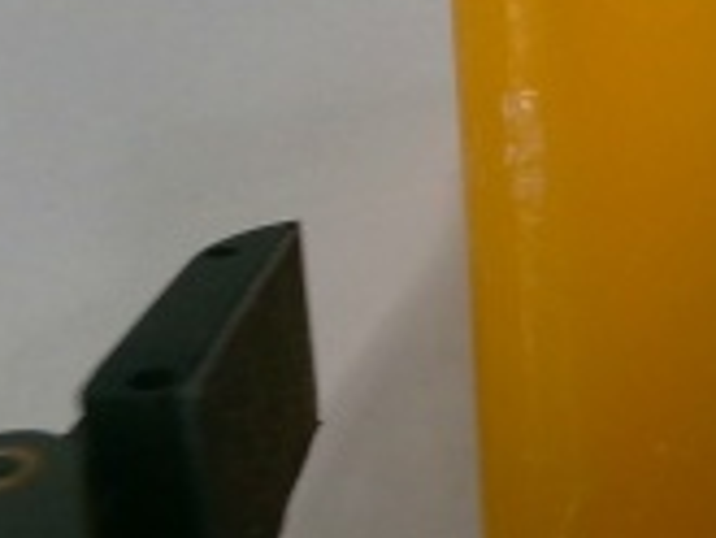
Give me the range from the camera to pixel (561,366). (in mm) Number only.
66
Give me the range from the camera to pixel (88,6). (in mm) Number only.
154
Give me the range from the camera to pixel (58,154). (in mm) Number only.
151
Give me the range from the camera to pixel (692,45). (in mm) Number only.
76
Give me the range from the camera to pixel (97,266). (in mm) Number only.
148
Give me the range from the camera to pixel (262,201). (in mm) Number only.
146
